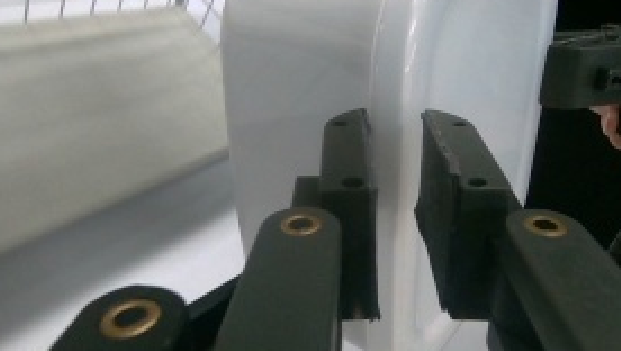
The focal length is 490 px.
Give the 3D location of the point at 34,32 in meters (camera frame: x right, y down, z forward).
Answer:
(-0.198, -0.104, 0.373)

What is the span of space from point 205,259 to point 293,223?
0.28m

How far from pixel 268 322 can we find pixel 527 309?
0.03 m

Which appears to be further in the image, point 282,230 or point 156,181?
point 156,181

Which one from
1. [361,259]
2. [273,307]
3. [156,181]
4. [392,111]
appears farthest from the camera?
[156,181]

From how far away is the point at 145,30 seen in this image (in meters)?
0.43

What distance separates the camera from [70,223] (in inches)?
12.46

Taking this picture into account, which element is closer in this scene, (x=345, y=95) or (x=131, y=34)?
(x=345, y=95)

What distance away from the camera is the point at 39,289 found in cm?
28.8

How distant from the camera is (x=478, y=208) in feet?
0.26

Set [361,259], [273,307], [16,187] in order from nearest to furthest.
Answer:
1. [273,307]
2. [361,259]
3. [16,187]

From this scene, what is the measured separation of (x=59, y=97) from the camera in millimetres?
350

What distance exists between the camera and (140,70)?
0.40m

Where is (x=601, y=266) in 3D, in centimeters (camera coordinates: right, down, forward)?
(4.0, 1.3, 6.3)

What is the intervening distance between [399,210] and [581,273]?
0.07m

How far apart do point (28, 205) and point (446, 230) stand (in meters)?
0.28

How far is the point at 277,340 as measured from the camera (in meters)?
0.06

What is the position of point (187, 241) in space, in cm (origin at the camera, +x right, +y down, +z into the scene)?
(-8.3, 4.5, 34.7)

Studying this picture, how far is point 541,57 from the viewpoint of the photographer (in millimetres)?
196

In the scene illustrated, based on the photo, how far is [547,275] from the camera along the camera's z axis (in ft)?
0.20

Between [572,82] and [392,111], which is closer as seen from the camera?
[392,111]

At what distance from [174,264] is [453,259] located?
277 mm

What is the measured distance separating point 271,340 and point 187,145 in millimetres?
337
